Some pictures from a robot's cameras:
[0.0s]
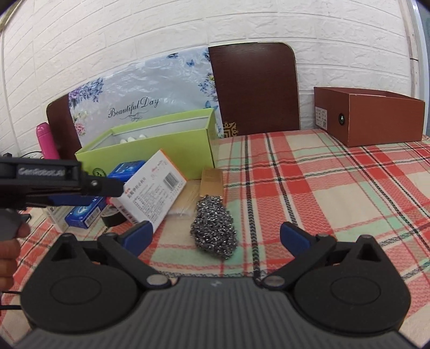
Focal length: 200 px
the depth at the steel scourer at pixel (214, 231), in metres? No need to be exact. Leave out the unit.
0.19
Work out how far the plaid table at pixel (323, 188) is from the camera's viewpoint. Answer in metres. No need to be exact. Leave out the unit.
0.26
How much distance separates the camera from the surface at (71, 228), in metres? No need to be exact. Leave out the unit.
0.27
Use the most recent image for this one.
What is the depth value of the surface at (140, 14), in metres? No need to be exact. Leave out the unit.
0.40
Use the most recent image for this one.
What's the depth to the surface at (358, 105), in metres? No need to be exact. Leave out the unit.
0.30
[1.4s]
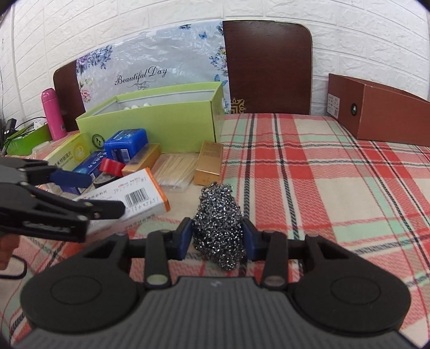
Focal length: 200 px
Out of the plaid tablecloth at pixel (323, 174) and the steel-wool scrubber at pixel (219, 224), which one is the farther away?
plaid tablecloth
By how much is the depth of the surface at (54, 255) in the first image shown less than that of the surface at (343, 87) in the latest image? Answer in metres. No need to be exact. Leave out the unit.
0.28
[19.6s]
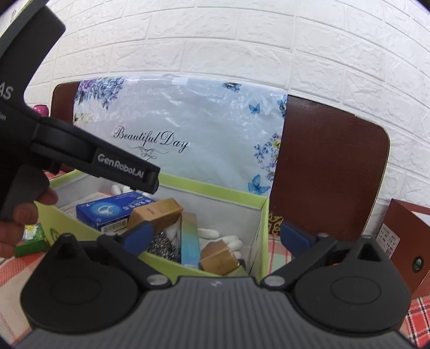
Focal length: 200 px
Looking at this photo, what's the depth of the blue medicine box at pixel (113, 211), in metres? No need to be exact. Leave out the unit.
0.22
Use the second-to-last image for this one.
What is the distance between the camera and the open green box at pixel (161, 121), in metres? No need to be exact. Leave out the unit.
0.30
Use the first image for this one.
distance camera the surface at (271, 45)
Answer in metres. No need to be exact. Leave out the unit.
0.41
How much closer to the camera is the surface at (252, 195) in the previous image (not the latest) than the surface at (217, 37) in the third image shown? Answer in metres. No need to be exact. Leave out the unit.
0.07
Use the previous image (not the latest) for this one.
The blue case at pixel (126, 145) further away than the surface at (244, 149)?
no
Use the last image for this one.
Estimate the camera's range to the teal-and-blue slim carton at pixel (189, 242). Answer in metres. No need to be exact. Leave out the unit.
0.22
